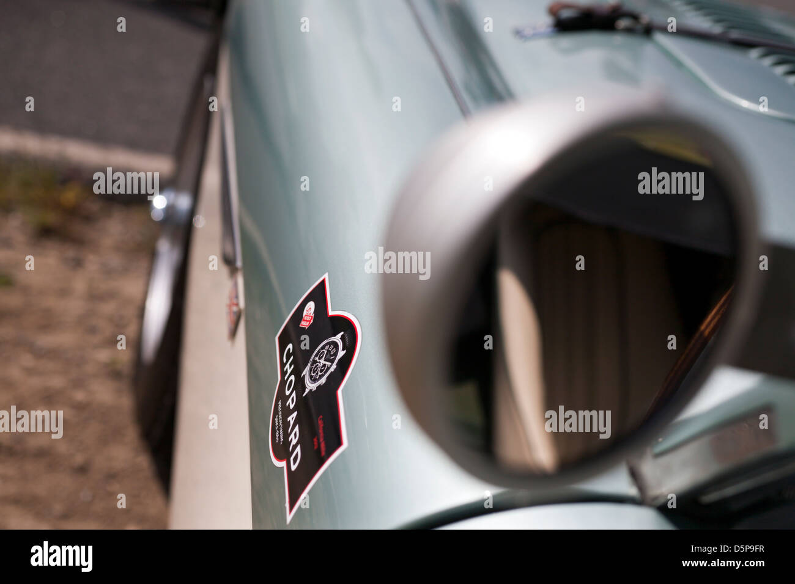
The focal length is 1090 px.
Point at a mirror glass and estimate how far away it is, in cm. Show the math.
Position in the image: (592, 303)
Endpoints: (490, 455), (697, 145)
Size in pixels = √((697 − 490)² + (455 − 145)²) = 373 px
Physical size ≈ 10.5 cm
Depth = focal length × physical size ÷ size in pixels = 1090 × 10.5 ÷ 373 = 30.7 cm
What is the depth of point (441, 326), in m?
0.270
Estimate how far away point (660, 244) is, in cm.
32.4
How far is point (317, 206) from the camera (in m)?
0.401
